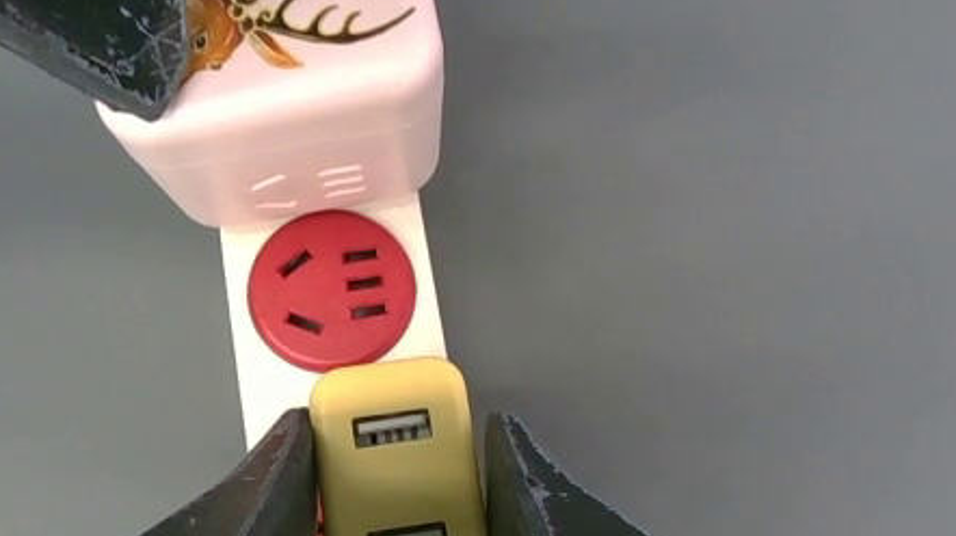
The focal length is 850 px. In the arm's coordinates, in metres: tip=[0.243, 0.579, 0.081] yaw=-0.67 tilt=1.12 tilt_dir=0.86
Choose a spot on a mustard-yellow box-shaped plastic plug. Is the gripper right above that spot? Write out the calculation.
Mustard-yellow box-shaped plastic plug: pixel (392, 420)
Spot straight below the gripper: (387, 459)
Error right in the picture ~ -0.003 m
Error up in the picture ~ 0.001 m
Picture right, in the arm's axes = (cos(yaw), sin(yaw)) = (cos(-0.67), sin(-0.67)) = (0.784, -0.621)
Picture up, in the arm's axes = (-sin(yaw), cos(yaw)) = (0.621, 0.784)
Move = error right * picture right + error up * picture up = -0.003 * (0.784, -0.621) + 0.001 * (0.621, 0.784) = (-0.002, 0.003) m
Target = tip + move = (0.243, 0.579) + (-0.002, 0.003) = (0.241, 0.582) m
Length of the move = sqrt((-0.002)**2 + 0.003**2) = 0.004 m
Lined up (within 0.02 m)? 0.004 < 0.02, so yes
